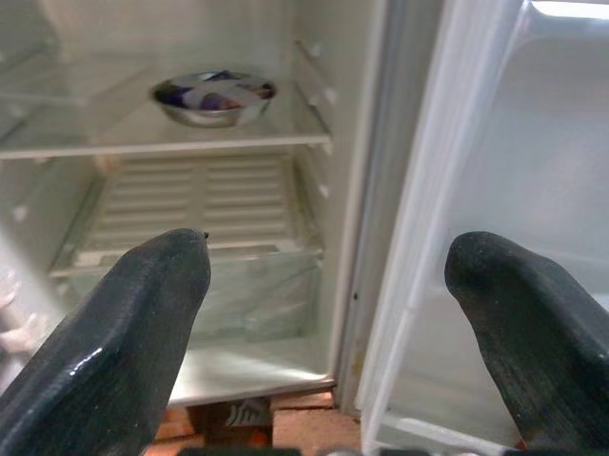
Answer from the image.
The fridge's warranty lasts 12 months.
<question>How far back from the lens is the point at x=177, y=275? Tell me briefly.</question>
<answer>Around 7.8 centimeters.</answer>
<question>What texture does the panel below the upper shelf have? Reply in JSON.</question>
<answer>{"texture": "ribbed or slatted"}</answer>
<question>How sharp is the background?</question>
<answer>Slightly blurry and soft</answer>
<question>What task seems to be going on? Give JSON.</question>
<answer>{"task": "opening or closing a fridge, or reaching into it"}</answer>
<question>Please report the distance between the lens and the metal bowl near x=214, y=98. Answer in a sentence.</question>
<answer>Its depth is about 47.3 centimeters.</answer>
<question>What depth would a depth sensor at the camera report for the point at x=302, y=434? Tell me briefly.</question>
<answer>Roughly 62.9 centimeters.</answer>
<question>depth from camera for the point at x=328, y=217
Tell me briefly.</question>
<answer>Roughly 51.1 centimeters.</answer>
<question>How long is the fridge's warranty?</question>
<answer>The fridge's warranty lasts 12 months.</answer>
